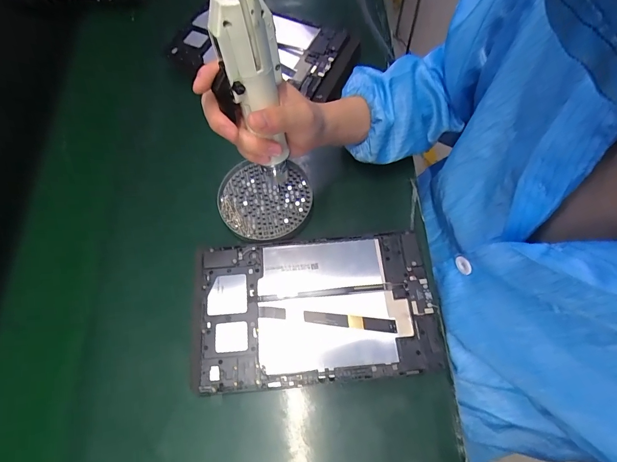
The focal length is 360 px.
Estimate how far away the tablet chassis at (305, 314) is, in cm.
38.2
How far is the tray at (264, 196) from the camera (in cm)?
44.6
